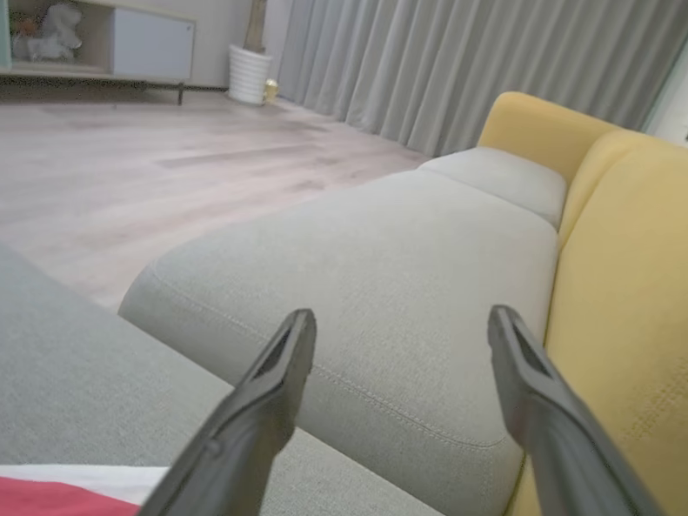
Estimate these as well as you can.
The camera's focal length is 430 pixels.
Need the farther of the spot at x=304, y=169 and the spot at x=69, y=477 from the camera.
the spot at x=304, y=169

Need the farther of the spot at x=381, y=394 and the spot at x=36, y=149 from the camera.
the spot at x=36, y=149

Need the farther of the spot at x=110, y=51 and the spot at x=152, y=228 from the camera.
the spot at x=110, y=51

Find the depth of the spot at x=376, y=166. (Unit: feet)
around 9.2 ft

The spot at x=36, y=149 and the spot at x=304, y=169: distance? (Unit: feet)
around 3.6 ft

I need the actual distance from the spot at x=381, y=394 to the spot at x=110, y=51, not the on-screen one. (Unit: feet)
around 8.3 ft

